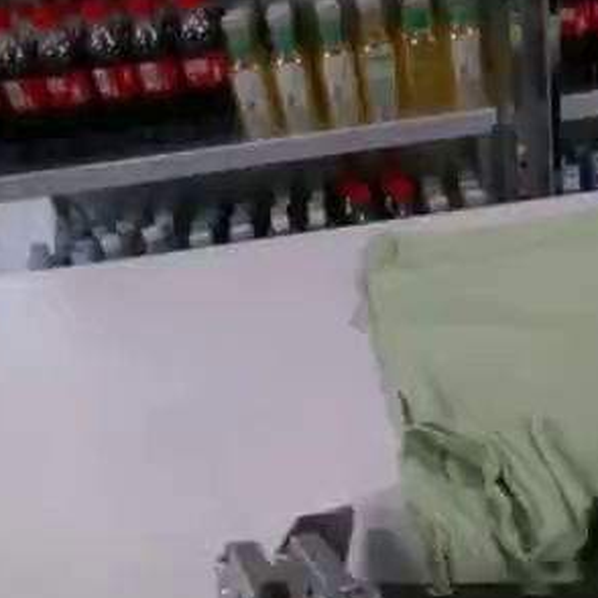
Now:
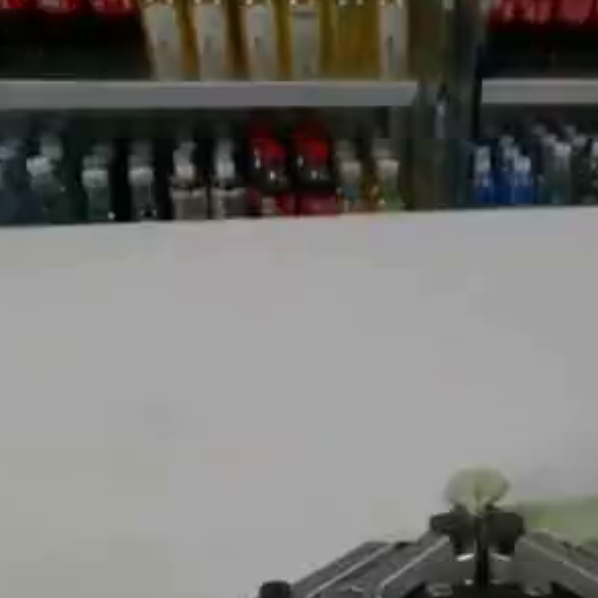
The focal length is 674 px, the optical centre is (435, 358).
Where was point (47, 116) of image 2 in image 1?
[161, 191]
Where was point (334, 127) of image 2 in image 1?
[421, 166]
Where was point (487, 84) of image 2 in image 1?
[565, 100]
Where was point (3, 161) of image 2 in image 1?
[123, 234]
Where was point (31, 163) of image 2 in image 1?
[146, 232]
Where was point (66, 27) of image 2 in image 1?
[168, 105]
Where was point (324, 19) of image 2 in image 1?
[398, 60]
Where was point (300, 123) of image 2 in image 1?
[387, 167]
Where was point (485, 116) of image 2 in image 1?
[567, 133]
